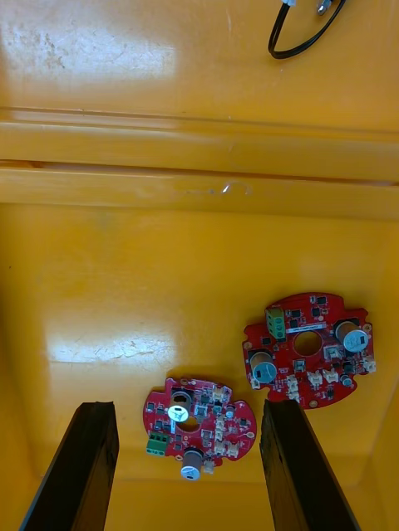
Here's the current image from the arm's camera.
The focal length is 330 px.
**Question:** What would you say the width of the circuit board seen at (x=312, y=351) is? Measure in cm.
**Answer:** 9.1 centimeters

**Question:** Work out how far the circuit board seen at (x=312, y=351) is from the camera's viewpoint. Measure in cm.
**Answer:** 23.4 centimeters

